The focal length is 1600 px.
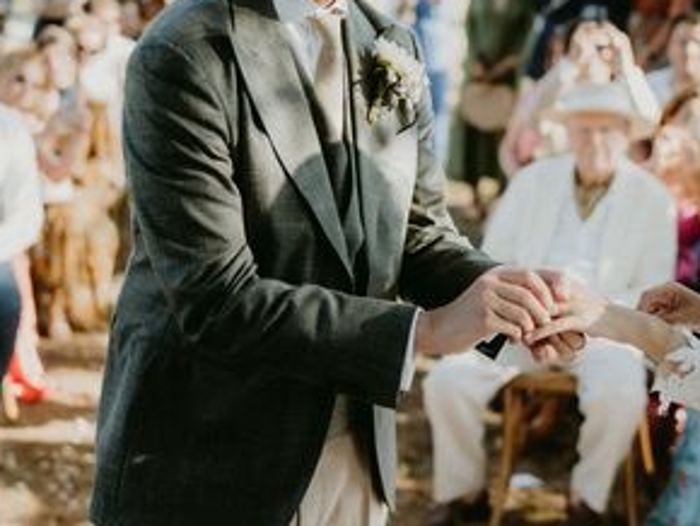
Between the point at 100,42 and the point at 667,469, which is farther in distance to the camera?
the point at 100,42

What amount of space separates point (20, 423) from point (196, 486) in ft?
16.8

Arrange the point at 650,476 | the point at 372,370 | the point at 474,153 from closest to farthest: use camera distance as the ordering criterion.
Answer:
1. the point at 372,370
2. the point at 650,476
3. the point at 474,153

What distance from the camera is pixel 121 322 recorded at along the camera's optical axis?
276 cm

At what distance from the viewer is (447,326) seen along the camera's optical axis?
2.69m

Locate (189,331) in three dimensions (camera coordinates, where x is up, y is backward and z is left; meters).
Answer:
(-0.11, -2.55, 0.25)

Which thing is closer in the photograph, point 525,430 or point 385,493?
point 385,493

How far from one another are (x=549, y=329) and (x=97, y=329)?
22.7 ft

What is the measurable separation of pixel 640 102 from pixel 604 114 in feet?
0.79

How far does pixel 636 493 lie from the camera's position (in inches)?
266

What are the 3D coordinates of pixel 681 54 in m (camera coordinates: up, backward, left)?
(1.05, -7.97, -1.67)

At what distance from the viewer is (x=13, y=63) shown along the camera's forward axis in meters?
8.49

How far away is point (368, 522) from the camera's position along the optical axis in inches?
114

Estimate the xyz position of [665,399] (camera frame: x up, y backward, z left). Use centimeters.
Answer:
(-25, -288, -57)

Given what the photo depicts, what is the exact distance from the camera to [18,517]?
21.3 feet

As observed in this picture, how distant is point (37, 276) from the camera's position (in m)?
9.18

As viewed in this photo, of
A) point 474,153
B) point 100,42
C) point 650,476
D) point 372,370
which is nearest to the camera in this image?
point 372,370

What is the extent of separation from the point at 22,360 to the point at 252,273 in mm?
5592

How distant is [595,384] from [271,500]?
3.89 metres

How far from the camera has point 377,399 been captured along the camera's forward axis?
258 centimetres

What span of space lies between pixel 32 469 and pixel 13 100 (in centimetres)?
230

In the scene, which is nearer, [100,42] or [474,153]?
[100,42]

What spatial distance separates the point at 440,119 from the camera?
1394cm
